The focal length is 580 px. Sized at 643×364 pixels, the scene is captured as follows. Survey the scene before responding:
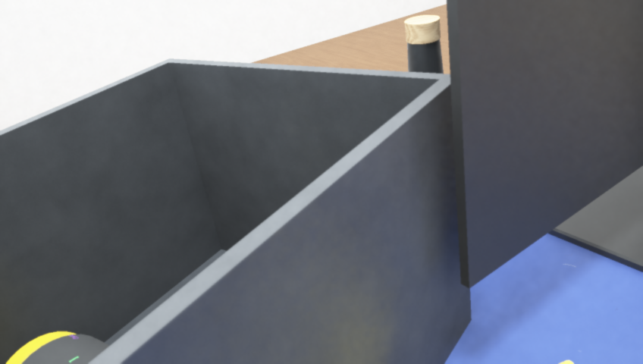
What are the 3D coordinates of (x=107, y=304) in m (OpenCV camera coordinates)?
(-0.199, 0.114, 0.538)

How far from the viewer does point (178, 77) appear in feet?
1.816

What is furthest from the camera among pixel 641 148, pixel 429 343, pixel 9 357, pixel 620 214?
pixel 620 214

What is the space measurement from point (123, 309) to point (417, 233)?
31.9cm

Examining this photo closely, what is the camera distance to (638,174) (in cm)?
64.3

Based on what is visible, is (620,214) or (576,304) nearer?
(576,304)

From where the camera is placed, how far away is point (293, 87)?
476 millimetres

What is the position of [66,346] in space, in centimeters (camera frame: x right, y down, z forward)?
(-17.6, 11.3, 39.9)

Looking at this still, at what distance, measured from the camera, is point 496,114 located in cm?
37.2

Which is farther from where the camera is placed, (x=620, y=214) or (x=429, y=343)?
(x=620, y=214)

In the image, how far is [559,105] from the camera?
1.352 ft

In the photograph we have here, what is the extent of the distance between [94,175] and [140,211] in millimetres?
63

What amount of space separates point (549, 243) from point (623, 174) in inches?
4.08

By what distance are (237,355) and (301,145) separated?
0.276m

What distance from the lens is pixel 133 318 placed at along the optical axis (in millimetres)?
565

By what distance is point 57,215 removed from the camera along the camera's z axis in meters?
0.483

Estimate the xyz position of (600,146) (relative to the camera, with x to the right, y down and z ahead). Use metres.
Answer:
(0.224, -0.028, 0.466)

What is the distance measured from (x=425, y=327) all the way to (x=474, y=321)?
3.87 inches

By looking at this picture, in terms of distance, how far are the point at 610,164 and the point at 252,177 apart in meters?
0.318

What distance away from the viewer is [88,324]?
525mm

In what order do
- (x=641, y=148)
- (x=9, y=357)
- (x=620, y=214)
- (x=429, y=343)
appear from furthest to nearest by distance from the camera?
(x=620, y=214)
(x=641, y=148)
(x=9, y=357)
(x=429, y=343)

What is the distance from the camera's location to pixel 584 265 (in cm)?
53.9
